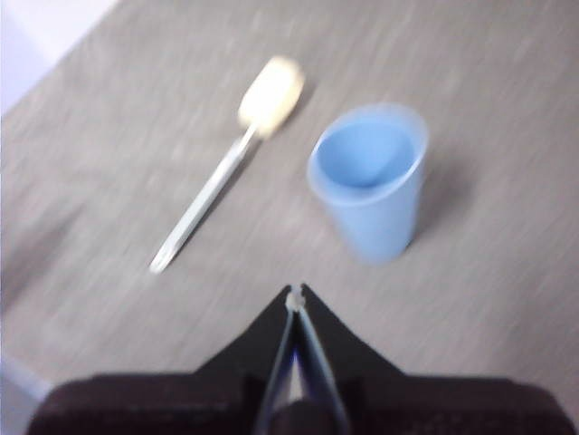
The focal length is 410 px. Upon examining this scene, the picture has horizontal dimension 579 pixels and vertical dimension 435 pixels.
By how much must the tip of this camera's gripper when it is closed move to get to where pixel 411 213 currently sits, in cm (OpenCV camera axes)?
(9.0, -2.8, 18.8)

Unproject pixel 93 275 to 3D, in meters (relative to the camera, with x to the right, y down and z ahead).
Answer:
(-0.225, 0.065, 0.454)

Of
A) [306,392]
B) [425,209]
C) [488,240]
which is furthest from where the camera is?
[425,209]

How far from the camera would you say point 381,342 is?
32.5 centimetres

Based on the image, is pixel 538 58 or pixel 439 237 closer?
pixel 439 237

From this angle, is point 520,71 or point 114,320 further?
point 520,71

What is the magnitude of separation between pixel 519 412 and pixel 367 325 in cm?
29.1

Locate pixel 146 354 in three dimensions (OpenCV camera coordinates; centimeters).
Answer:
(-13.9, 12.8, 37.8)

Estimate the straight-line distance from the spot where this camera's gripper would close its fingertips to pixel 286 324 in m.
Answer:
0.031

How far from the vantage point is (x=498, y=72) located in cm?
45.8

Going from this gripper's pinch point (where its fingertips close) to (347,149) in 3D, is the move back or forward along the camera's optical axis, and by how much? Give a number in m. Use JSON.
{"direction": "forward", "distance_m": 0.206}

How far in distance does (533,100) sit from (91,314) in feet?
1.657

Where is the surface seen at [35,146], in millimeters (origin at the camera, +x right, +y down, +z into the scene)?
(-414, -111, 649)

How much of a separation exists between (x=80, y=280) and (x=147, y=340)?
0.422ft

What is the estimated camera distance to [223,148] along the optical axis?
0.518 meters

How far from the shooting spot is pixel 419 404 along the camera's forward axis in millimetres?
54

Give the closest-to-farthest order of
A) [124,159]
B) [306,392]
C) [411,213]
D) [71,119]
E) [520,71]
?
[306,392]
[411,213]
[520,71]
[124,159]
[71,119]

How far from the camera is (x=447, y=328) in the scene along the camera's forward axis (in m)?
0.317

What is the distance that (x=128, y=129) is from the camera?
60.5cm

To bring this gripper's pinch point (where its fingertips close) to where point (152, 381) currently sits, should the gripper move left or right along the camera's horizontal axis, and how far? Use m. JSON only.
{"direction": "left", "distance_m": 0.020}

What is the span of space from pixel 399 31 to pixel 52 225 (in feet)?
1.719

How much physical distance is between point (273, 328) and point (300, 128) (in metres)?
0.425

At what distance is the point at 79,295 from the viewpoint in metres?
0.443

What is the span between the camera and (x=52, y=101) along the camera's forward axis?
2.362ft

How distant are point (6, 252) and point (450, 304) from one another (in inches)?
20.72

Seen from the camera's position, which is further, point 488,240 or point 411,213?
point 488,240

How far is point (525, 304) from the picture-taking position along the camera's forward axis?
1.017 ft
